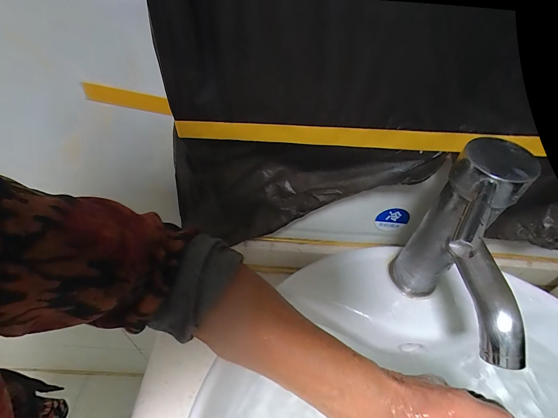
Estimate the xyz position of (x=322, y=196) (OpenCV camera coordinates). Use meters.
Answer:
(0.053, -0.016, 0.372)

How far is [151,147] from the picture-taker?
36.9 centimetres

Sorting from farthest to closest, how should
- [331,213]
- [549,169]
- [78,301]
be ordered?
[331,213], [549,169], [78,301]

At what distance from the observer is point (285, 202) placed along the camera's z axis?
0.404 m

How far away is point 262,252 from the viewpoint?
0.491 meters

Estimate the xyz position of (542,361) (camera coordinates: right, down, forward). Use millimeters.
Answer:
(297, 172, 339)

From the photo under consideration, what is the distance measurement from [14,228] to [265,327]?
17.7cm

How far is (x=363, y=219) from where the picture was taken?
44.3 centimetres

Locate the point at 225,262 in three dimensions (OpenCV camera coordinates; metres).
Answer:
(-0.046, 0.046, 0.258)

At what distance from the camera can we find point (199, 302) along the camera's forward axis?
0.782 feet

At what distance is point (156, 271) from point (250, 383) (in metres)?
0.177

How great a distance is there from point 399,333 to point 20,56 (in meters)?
0.474

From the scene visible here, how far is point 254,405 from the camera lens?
31.4cm

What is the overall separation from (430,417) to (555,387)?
0.227m

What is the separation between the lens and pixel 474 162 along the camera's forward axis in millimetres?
219

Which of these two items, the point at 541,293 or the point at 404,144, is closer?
the point at 404,144

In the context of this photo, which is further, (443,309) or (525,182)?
(443,309)

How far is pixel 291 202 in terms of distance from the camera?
401 millimetres

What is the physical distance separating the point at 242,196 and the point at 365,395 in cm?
26.3

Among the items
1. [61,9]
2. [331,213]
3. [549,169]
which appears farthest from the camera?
[331,213]

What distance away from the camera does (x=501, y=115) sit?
0.912ft

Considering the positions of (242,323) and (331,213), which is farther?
(331,213)
